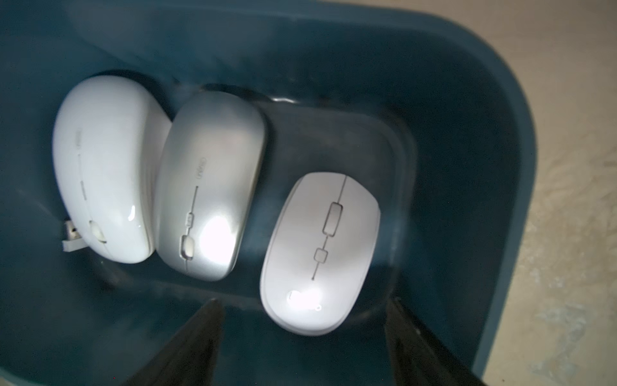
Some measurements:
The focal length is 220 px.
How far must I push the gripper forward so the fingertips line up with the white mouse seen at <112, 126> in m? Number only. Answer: 0.054
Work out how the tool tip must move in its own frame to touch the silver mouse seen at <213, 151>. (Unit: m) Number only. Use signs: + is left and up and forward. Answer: 0.051, 0.053, 0.052
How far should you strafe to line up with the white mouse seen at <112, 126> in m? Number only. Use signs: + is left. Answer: 0.104
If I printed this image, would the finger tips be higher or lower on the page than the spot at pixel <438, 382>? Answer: higher
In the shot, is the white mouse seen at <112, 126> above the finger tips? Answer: yes
